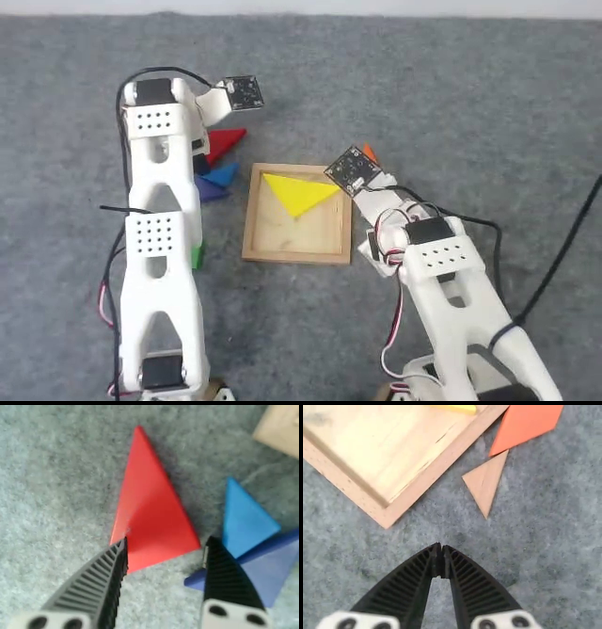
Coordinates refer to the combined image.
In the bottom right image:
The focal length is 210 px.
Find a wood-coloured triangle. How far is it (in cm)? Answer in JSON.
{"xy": [487, 482], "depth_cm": 14.1}
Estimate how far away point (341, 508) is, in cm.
13.7
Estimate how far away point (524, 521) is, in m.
0.159
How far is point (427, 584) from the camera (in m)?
0.105
